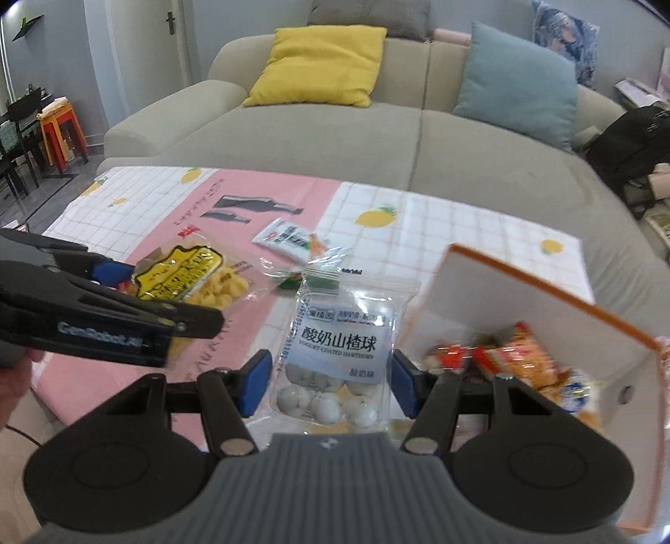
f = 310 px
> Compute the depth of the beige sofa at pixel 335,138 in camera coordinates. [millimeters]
731 millimeters
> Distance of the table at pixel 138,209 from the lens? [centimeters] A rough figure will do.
56 centimeters
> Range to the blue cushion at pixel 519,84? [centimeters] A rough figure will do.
76 centimeters
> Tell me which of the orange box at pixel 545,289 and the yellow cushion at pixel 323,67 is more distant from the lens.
The yellow cushion
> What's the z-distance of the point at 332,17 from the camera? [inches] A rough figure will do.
37 inches
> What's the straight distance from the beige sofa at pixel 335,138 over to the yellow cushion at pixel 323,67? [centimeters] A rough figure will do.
40 centimeters
